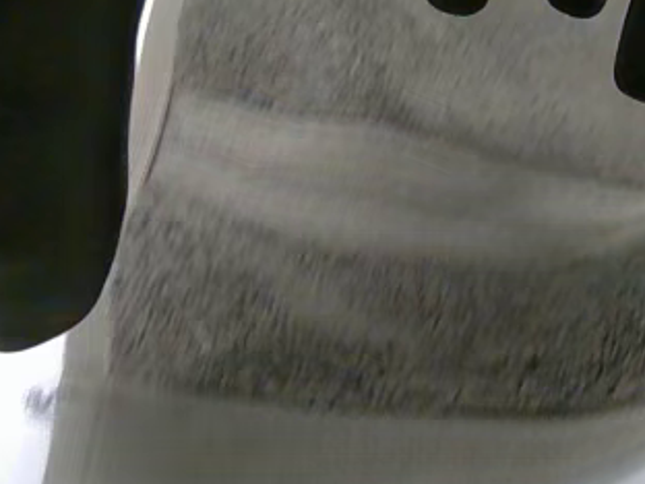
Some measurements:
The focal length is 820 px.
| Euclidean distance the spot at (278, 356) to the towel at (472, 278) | 5.1 centimetres. |
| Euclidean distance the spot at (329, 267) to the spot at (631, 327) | 7.3 centimetres. |
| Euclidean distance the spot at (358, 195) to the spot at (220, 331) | 5.0 centimetres. |
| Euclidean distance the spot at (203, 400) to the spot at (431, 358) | 4.8 centimetres. |
